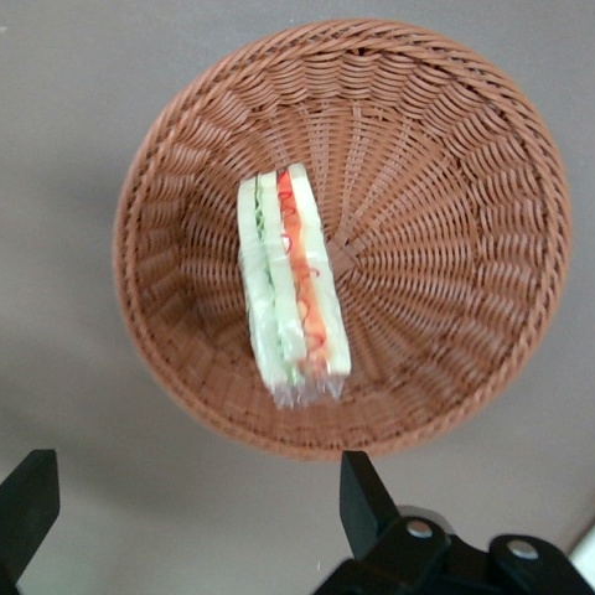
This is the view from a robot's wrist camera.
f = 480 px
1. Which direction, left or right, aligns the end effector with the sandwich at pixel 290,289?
right
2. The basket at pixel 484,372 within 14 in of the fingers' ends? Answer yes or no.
yes
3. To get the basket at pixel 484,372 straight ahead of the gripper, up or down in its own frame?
down
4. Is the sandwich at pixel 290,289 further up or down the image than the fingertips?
up
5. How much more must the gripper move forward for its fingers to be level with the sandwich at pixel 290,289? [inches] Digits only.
4.6
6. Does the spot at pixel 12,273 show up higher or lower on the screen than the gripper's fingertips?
higher
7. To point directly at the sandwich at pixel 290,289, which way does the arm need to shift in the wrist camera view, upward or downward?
up
